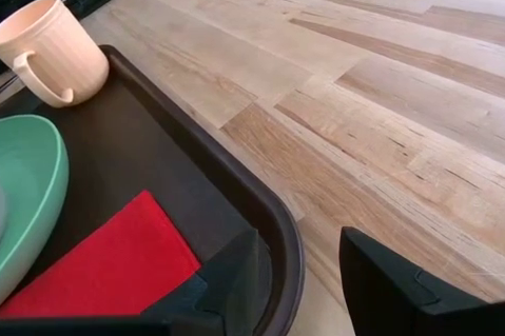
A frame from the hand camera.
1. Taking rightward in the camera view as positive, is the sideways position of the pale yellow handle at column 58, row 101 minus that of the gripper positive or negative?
Negative.
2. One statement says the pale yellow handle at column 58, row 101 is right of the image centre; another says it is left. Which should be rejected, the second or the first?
The first.
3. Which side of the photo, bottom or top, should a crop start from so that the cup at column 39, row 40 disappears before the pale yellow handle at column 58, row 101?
Top.
